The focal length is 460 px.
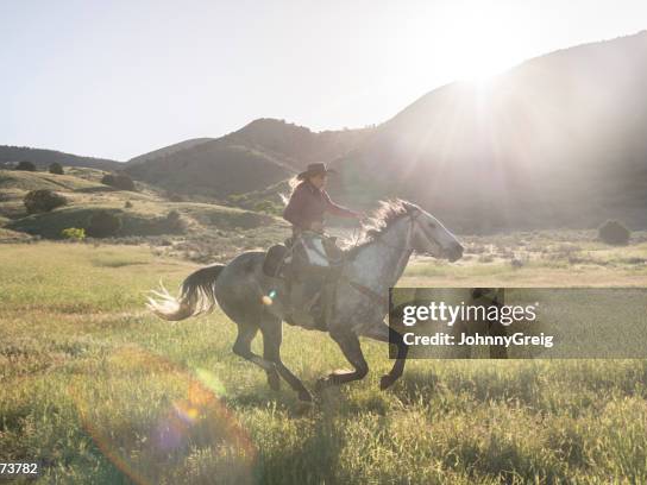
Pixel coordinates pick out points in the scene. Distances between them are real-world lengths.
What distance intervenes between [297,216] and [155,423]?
3.21 metres

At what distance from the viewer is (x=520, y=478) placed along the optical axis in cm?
400

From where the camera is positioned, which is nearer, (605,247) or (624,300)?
(624,300)

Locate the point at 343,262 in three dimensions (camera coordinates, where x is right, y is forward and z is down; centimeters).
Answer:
(29, 673, 29)

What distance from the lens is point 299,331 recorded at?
12.6 m

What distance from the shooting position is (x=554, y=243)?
159 feet

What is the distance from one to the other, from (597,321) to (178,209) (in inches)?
2782

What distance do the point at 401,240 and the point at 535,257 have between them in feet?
107

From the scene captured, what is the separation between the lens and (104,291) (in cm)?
1854

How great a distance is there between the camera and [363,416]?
5273 mm

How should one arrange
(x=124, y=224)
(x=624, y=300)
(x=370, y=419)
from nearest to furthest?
(x=370, y=419), (x=624, y=300), (x=124, y=224)

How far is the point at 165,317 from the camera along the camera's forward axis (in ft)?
26.3

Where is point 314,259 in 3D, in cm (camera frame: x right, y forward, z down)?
(-13, 646, 25)

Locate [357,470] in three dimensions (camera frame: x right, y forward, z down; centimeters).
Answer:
(30, 403, 202)

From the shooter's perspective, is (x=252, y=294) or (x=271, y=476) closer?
(x=271, y=476)

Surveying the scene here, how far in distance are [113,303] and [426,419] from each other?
13.9 metres

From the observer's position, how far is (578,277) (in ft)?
78.6

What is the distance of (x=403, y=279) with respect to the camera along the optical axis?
86.4 feet

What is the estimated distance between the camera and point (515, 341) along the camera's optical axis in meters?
10.6

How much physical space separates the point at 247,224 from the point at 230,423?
6733 cm

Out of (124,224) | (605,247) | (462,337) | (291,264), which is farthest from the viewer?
(124,224)

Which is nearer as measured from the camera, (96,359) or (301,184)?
(301,184)

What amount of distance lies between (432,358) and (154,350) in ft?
17.9
